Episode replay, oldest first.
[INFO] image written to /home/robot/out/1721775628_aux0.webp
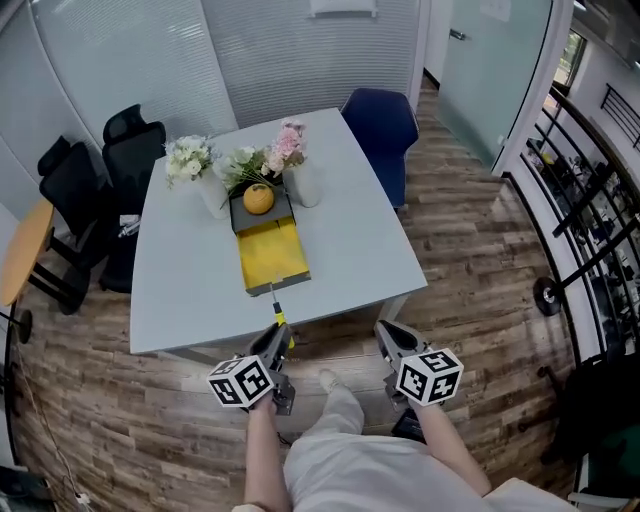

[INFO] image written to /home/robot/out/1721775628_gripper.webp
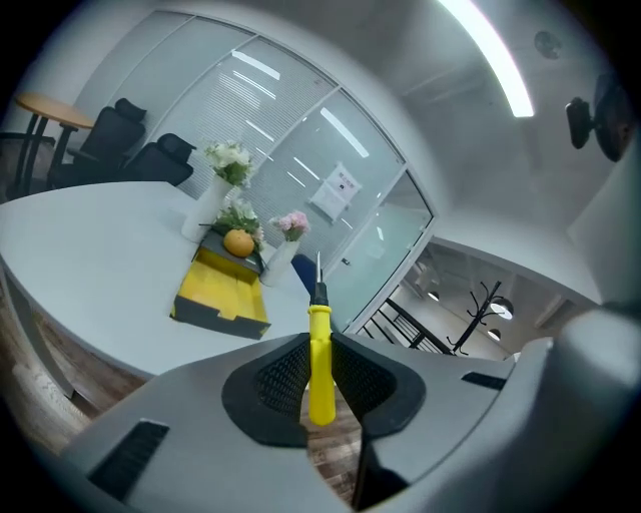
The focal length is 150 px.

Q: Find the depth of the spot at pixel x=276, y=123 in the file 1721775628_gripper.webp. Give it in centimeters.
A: 102.4 centimeters, roughly.
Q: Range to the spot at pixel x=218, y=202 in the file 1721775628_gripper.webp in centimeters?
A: That's 43.4 centimeters.
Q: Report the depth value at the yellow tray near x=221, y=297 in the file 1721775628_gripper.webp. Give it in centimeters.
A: I'd estimate 33.2 centimeters.
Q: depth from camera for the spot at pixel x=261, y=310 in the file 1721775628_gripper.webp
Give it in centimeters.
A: The depth is 34.7 centimeters.
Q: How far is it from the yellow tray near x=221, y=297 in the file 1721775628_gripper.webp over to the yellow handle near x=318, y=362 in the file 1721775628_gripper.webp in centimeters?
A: I'd say 33.5 centimeters.
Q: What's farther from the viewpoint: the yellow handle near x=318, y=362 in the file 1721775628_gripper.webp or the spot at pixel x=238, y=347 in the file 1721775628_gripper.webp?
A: The spot at pixel x=238, y=347 in the file 1721775628_gripper.webp.
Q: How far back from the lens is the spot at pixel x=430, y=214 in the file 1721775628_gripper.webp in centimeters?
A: It's about 190.4 centimeters away.
